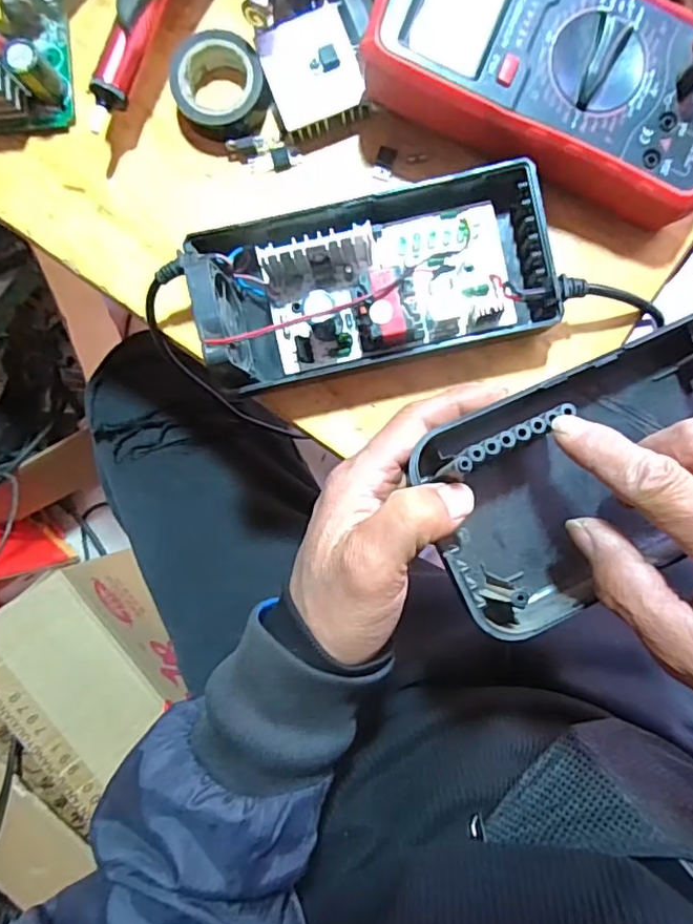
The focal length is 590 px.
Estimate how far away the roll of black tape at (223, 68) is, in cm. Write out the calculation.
Edges: (220, 30), (221, 142)
Real span ≈ 6.0 cm
Span in the image = √((221 - 220)² + (142 - 30)²) = 112 px
Depth = focal length · real span / span in the image = 590 · 6.0 / 112 = 31.6 cm
